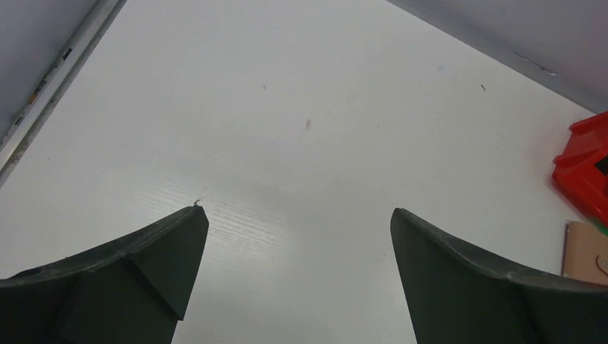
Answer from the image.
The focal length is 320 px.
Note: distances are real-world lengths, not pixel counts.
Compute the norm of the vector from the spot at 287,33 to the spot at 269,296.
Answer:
About 13.7 in
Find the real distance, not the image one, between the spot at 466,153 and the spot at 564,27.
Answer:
About 10.8 in
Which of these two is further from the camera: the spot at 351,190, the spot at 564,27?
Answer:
The spot at 564,27
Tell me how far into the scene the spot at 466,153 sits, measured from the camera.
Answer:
About 19.3 in
